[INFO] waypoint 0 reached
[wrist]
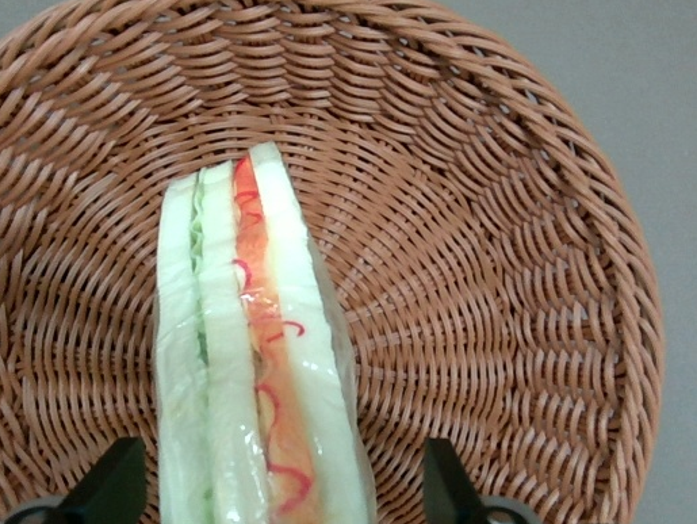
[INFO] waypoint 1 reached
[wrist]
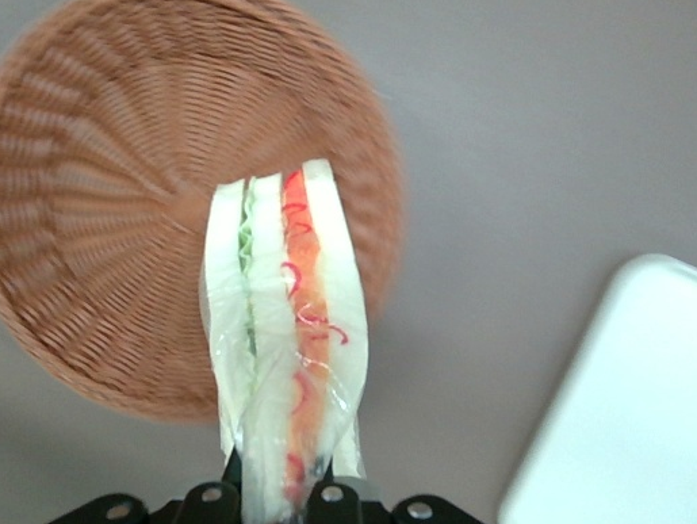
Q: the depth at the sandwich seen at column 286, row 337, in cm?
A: 15.1
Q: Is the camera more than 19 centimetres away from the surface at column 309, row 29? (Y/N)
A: Y
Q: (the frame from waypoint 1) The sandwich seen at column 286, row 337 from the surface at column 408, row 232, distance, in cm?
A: 26.4
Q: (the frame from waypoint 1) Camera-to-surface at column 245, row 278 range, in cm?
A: 16.7
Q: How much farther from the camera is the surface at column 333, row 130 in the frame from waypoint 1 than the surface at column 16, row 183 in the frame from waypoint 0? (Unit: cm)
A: 17.0
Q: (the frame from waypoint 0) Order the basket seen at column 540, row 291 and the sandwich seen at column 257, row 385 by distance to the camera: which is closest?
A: sandwich
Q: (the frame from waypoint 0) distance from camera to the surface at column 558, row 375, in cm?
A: 21.7
